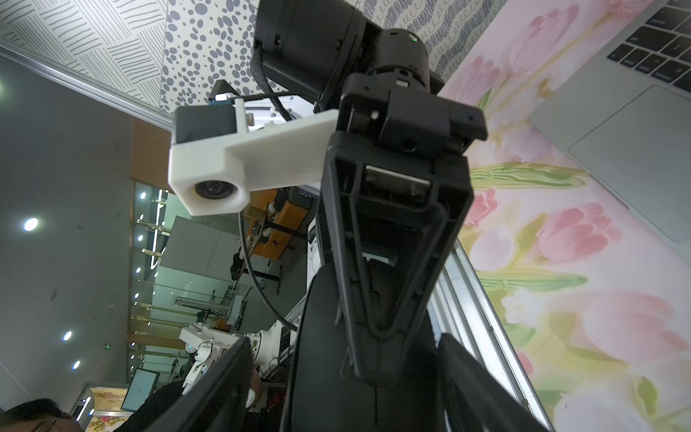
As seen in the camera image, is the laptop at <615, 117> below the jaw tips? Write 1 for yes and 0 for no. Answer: 0
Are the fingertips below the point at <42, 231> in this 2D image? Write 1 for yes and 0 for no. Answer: 1
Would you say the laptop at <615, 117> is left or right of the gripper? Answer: right
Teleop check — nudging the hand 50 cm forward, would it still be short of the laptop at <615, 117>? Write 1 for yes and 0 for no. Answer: 0
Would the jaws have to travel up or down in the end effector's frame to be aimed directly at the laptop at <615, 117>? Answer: up
